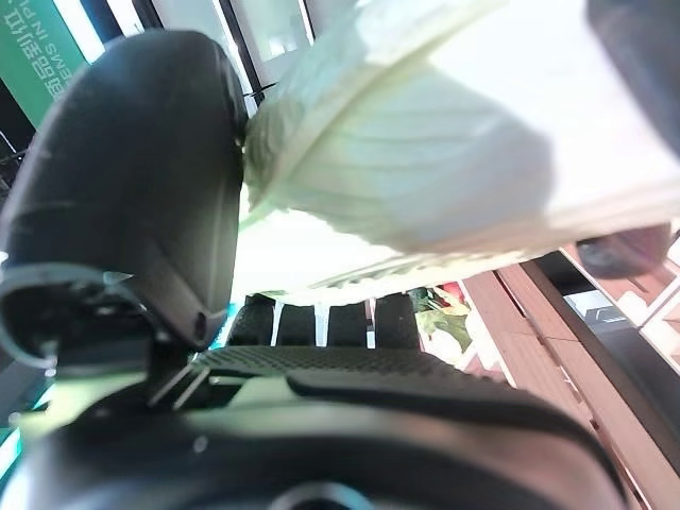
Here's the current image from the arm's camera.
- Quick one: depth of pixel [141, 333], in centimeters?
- Roughly 5.1 cm.
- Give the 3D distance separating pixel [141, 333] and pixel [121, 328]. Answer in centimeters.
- About 0.3 cm, straight-line.
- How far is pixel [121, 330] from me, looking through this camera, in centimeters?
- About 5.1 cm.
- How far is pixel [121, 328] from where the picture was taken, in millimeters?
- That's 51 mm.
